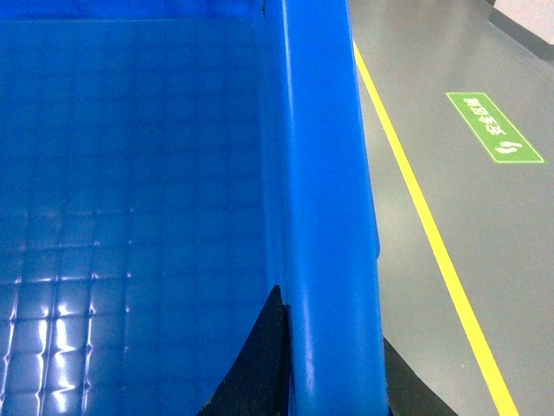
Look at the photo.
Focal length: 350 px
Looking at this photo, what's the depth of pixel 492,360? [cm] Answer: 113.1 centimeters from the camera.
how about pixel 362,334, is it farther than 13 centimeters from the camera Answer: No
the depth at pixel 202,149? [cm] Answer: About 23.8 centimeters from the camera.
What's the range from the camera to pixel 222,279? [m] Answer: Estimated at 0.219 meters.
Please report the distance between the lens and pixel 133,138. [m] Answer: Pixel 133,138 sits about 0.239 meters away.
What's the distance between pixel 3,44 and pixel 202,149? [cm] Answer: Around 15.8 centimeters.
